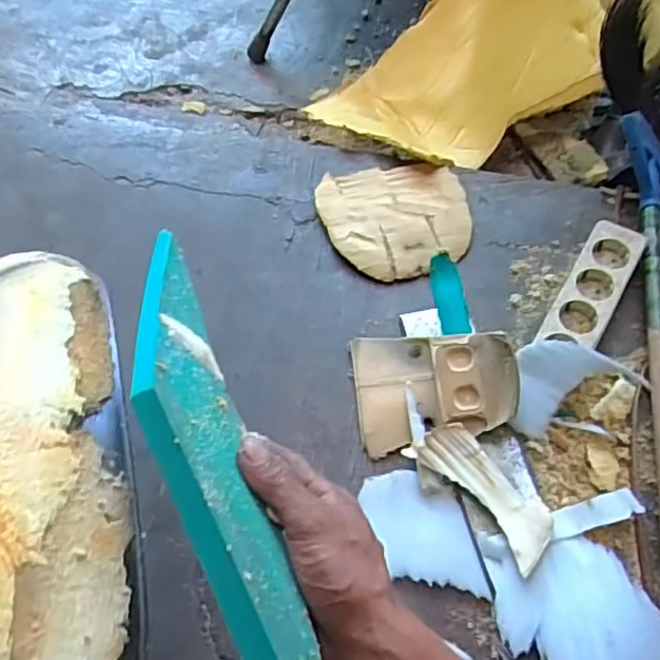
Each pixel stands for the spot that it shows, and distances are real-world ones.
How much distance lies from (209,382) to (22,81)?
37.66 inches

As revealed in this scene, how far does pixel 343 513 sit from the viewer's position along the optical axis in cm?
37.3

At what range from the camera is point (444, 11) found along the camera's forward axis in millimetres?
896

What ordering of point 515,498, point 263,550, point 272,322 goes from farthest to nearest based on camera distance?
1. point 272,322
2. point 515,498
3. point 263,550

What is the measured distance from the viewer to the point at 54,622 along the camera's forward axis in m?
0.34

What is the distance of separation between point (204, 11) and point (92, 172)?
1.606 feet

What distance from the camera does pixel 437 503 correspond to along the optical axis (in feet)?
1.94

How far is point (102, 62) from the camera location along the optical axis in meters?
1.12

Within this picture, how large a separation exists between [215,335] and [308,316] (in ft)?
0.35

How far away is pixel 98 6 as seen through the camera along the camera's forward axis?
46.65 inches

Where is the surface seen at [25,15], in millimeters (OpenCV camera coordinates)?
(-571, -590, 1185)

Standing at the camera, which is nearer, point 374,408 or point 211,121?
point 374,408

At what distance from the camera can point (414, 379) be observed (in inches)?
25.32

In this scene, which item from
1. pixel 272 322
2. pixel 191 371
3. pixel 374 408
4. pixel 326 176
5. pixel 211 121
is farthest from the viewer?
pixel 211 121

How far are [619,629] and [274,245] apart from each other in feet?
1.69

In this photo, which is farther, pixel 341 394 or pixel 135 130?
pixel 135 130

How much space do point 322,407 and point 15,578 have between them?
353mm

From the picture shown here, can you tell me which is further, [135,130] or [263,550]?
[135,130]

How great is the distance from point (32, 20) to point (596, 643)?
131.4 cm

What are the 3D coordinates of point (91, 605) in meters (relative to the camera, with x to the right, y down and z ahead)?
(-0.135, 0.156, 0.354)

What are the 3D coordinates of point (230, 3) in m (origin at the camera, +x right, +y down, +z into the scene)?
(-0.177, -0.578, 1.127)

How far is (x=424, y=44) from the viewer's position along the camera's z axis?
90.6 centimetres

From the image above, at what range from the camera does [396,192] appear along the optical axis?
2.505 ft
